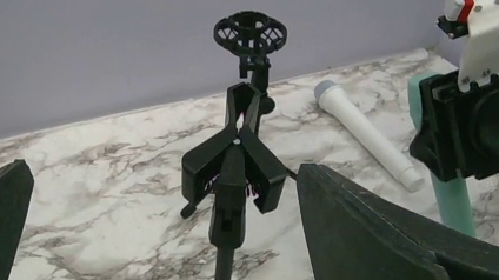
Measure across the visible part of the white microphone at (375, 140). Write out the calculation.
Physical span ≈ 22.9 cm
Edge pixels: (318, 84), (422, 187)
Span in the image = sqrt((422 - 318)^2 + (187 - 84)^2) = 146 px
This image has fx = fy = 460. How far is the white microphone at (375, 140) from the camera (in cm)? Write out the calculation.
Depth = focal length * physical span / span in the image = 460 * 22.9 / 146 = 72.2 cm
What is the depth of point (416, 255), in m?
0.078
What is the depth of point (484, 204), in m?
0.620
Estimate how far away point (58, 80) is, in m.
0.699
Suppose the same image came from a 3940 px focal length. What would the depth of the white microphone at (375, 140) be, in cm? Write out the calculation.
Depth = focal length * physical span / span in the image = 3940 * 22.9 / 146 = 618.0 cm
